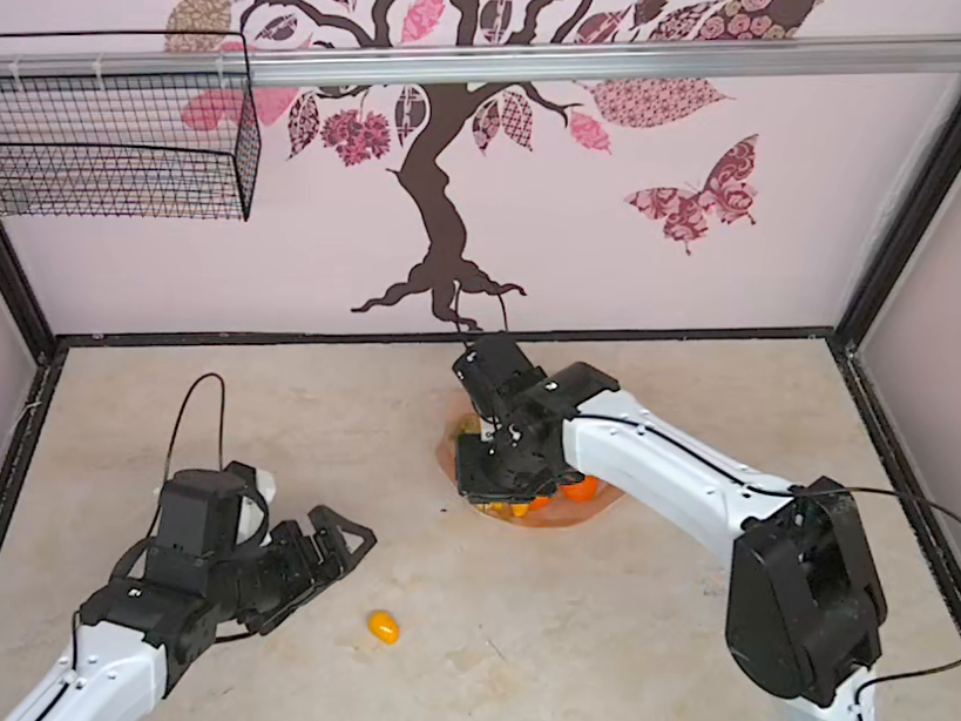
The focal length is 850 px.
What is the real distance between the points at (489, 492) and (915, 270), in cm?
72.3
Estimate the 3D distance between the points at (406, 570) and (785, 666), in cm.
50.6
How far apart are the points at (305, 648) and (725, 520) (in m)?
0.54
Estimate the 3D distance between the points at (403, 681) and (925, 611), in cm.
59.7
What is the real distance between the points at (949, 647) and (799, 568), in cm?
54.6
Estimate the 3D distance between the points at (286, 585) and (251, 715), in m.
0.24
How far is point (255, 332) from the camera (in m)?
1.27
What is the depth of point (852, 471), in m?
1.09
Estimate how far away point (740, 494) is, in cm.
57.8
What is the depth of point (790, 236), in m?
1.18
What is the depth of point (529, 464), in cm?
78.8
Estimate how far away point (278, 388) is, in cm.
118.0
